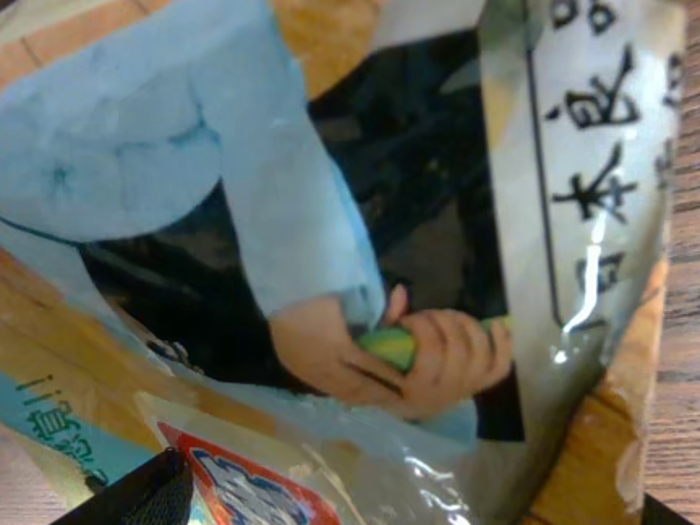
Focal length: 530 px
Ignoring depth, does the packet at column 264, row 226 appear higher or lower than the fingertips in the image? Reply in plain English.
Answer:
The packet at column 264, row 226 is higher in the image.
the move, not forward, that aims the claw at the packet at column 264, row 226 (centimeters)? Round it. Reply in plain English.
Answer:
Roughly 1 cm to the left and 5 cm up.
